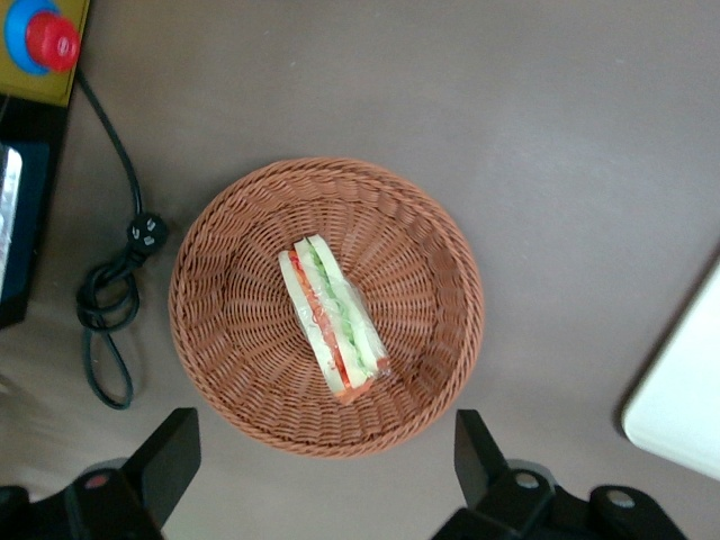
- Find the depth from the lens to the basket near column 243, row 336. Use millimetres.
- 455 mm.
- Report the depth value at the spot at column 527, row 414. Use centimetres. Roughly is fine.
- 48 cm.
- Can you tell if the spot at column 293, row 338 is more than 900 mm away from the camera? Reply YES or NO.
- NO.
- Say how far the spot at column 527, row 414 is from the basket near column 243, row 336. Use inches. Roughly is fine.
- 13 in.
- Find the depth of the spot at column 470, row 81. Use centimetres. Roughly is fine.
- 40 cm.
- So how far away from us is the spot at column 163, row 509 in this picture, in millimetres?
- 122 mm.
